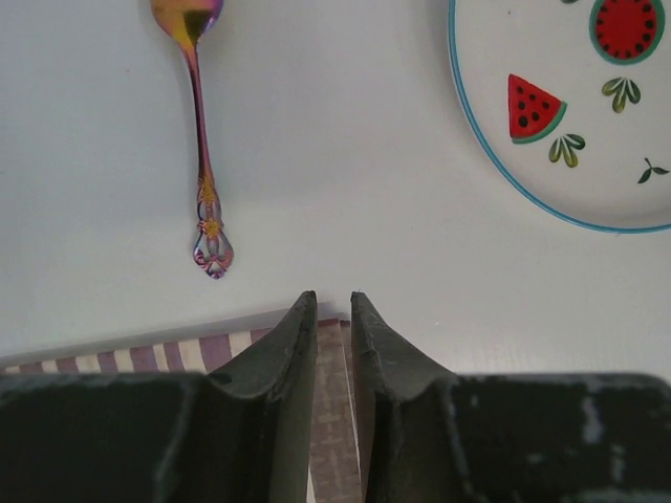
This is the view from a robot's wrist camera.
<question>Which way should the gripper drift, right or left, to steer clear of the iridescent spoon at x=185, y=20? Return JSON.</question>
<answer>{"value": "right"}</answer>
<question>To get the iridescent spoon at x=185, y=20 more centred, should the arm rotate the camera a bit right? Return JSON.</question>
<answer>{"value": "no"}</answer>
